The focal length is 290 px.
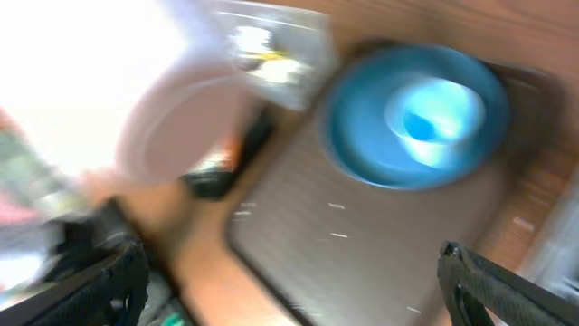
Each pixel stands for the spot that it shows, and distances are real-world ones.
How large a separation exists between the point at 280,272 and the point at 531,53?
0.425 meters

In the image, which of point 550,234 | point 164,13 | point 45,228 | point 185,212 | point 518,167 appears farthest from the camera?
point 185,212

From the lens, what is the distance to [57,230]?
400mm

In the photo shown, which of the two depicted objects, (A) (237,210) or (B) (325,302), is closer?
(B) (325,302)

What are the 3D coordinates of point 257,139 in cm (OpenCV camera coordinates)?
(-5.1, -3.9, 50.8)

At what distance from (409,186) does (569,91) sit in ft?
0.686

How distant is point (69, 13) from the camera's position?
7.2 cm

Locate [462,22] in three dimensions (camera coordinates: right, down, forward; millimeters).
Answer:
(258, -204, 426)

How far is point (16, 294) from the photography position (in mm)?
345

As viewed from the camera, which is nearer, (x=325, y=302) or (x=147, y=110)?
(x=147, y=110)

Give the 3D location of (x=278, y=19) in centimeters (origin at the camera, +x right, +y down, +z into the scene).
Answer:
(-1.5, -25.1, 51.6)

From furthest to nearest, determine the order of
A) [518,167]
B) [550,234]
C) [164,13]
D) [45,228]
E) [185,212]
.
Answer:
[185,212], [45,228], [518,167], [550,234], [164,13]

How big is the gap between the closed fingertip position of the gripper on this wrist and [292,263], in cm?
31.4

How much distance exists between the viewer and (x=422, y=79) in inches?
15.84

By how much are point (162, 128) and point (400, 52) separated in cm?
38.7

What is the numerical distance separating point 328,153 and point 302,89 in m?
0.138

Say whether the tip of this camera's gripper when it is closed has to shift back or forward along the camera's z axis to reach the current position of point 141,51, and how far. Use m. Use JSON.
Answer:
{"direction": "back", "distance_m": 0.020}

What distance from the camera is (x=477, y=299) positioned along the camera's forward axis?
0.075 metres

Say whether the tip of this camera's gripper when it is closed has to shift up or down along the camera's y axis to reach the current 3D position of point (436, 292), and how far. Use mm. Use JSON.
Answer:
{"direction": "down", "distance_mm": 102}

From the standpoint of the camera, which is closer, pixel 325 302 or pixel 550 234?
pixel 550 234

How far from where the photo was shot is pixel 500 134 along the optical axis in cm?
34.2

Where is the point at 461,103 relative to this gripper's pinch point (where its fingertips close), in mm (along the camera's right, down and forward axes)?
(180, -94, 204)

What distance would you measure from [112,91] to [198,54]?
2.6 centimetres

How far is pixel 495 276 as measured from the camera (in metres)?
0.073

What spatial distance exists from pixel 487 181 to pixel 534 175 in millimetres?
43

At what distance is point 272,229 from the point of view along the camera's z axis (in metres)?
0.426

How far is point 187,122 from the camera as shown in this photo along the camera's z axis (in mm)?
95
